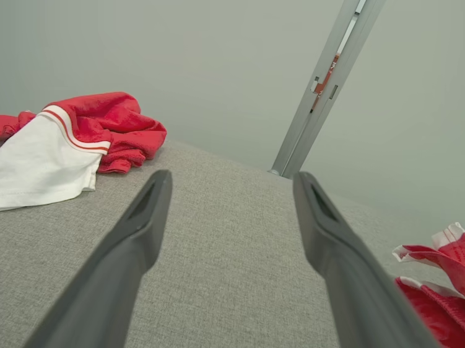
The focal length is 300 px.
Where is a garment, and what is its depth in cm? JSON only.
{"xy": [89, 135], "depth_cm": 34.1}
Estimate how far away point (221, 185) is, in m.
0.400
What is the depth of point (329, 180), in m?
0.810
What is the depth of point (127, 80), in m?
0.763
